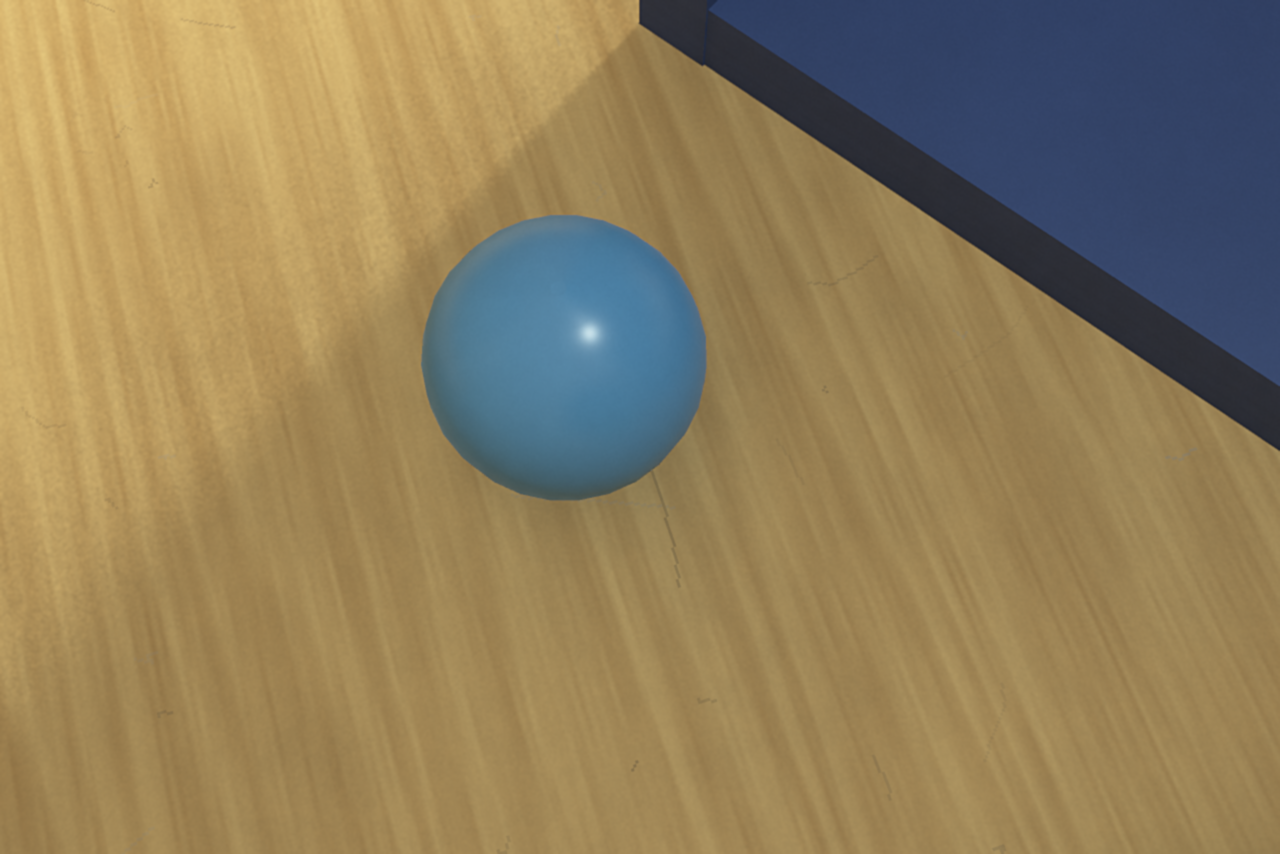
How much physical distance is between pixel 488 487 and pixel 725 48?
9.0cm

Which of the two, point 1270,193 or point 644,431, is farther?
point 1270,193

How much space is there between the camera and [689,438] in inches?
9.47

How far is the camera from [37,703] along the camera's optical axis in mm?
222

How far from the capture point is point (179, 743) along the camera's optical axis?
220 millimetres

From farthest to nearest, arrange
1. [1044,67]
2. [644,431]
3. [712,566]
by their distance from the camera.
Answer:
1. [1044,67]
2. [712,566]
3. [644,431]

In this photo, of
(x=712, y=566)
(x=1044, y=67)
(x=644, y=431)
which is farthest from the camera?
(x=1044, y=67)

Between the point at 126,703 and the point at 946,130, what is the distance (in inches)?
6.29

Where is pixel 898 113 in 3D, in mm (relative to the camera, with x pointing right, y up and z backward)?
(44, 53, -248)

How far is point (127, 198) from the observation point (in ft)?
0.849

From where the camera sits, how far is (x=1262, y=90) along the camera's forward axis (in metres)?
0.251

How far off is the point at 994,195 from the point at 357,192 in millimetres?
109

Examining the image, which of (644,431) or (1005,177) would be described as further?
(1005,177)

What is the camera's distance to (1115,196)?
242mm

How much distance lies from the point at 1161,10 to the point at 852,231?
0.067 meters

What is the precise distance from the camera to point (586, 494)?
216 mm

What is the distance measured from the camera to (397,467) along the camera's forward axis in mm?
238

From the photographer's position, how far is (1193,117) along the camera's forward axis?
248mm

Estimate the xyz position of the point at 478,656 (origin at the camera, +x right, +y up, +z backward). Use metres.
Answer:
(-0.025, -0.035, -0.226)

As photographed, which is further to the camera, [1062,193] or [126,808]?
[1062,193]

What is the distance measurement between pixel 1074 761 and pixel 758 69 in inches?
5.03

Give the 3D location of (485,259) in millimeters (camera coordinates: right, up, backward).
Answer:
(-22, 24, -210)

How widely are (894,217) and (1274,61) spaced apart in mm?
70
